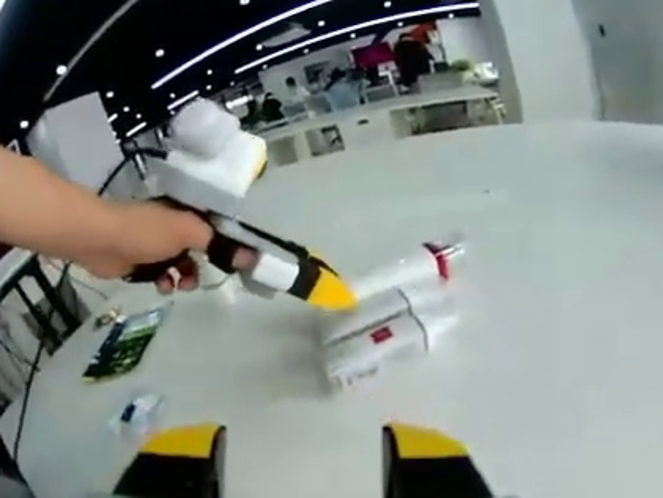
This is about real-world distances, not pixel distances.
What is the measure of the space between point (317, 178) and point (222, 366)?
61.6 centimetres

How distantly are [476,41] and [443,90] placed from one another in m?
2.745

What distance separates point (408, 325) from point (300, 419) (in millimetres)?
108

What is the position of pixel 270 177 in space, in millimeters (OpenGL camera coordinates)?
(-196, 236, -1050)

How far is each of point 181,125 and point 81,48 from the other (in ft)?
13.538

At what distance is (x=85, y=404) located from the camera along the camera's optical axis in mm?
286

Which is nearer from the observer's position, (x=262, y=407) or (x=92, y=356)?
(x=262, y=407)

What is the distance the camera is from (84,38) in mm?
2292

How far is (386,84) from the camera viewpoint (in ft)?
12.169

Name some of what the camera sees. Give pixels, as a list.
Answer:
- table (596, 320)

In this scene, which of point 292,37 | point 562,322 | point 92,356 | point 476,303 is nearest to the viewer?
point 562,322

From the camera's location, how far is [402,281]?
291 mm

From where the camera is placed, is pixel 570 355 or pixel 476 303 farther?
pixel 476 303

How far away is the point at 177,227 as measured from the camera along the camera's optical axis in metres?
0.202

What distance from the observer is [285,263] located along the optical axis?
23.1 centimetres

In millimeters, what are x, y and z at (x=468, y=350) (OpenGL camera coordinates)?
(108, -76, -234)

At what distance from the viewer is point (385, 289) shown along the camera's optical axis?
0.289 metres

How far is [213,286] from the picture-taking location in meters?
0.390
